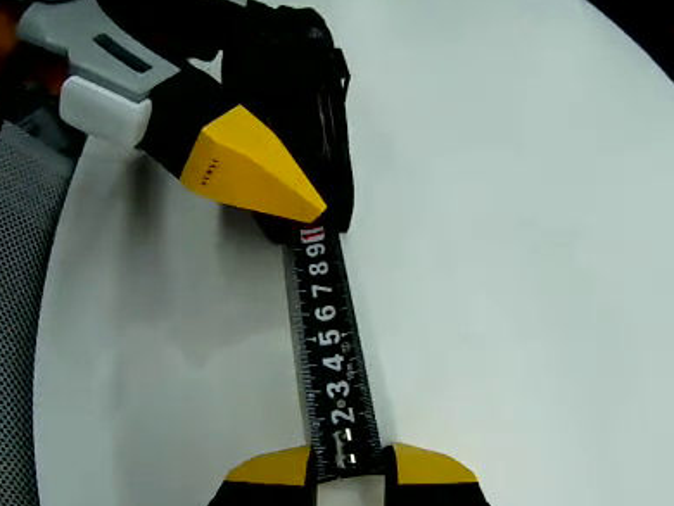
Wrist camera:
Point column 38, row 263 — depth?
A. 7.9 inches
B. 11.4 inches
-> A
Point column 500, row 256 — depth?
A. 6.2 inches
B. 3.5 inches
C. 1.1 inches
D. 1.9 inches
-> A
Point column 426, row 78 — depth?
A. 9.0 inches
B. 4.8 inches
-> A
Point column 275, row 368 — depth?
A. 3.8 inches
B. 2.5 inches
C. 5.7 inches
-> C
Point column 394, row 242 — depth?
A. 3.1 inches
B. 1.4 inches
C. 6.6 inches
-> C
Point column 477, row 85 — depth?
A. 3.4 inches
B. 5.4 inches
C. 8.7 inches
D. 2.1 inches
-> C
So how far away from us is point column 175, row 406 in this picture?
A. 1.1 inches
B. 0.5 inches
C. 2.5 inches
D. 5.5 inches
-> D
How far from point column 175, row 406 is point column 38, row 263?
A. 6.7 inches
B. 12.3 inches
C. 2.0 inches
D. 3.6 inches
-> A
